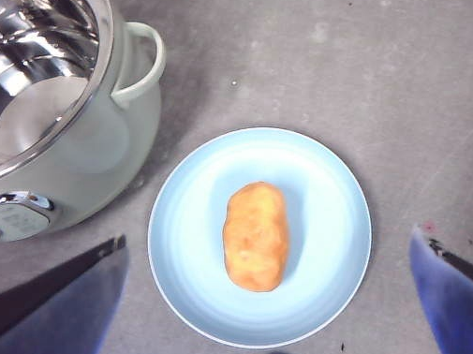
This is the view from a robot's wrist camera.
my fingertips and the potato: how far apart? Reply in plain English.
The gap between the jaw tips and the potato is about 0.212 m.
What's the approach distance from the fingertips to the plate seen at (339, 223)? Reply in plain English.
Along the gripper's pointing direction, the plate lies ahead of the fingertips by 0.233 m.
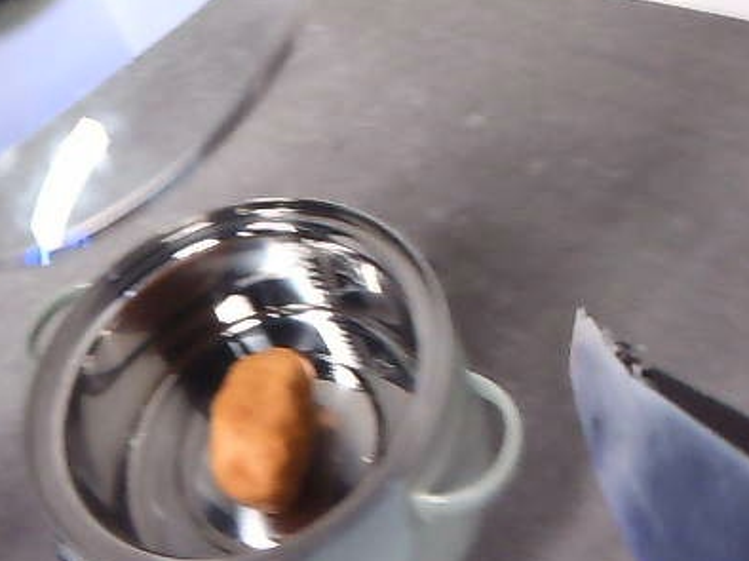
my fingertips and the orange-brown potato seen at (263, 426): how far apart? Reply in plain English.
The gap between the jaw tips and the orange-brown potato seen at (263, 426) is about 0.340 m.
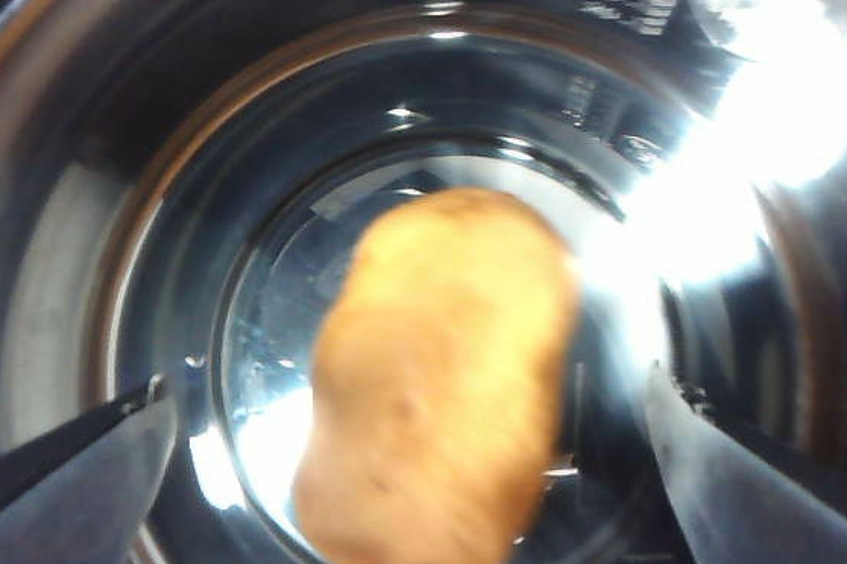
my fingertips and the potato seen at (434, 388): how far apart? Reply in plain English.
The gap between the jaw tips and the potato seen at (434, 388) is about 0.005 m.
